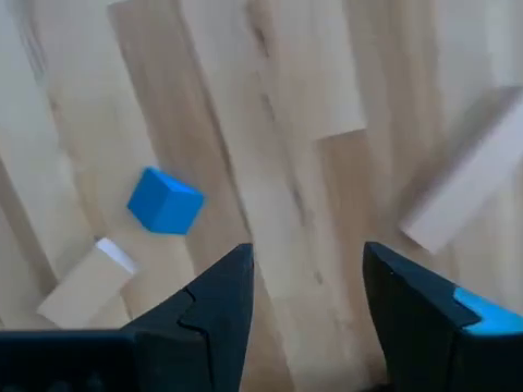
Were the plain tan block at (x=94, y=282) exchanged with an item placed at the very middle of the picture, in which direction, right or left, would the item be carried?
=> Left.
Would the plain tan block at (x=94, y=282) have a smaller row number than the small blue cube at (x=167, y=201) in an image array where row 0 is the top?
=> No.
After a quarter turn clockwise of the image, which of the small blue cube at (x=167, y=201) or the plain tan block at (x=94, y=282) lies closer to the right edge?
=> The small blue cube.
